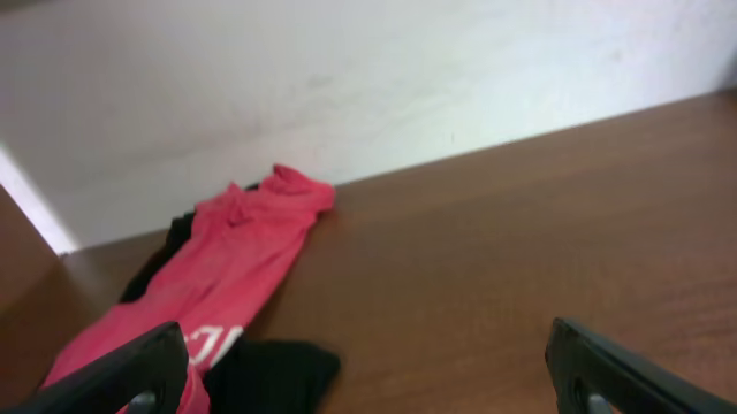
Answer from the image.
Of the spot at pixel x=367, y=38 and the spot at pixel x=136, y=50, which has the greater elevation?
spot at pixel x=136, y=50
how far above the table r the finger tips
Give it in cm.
17.8
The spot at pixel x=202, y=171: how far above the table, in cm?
8.2
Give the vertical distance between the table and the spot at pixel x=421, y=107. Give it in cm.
9.3
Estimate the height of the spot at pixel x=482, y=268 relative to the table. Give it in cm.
0.0
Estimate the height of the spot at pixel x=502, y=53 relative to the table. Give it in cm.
14.3
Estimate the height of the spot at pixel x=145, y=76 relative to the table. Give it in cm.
24.3
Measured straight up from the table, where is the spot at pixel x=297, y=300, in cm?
0.0
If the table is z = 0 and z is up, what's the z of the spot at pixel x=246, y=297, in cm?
2.3
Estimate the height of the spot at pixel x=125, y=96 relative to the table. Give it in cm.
22.5
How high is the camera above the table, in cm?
25.0
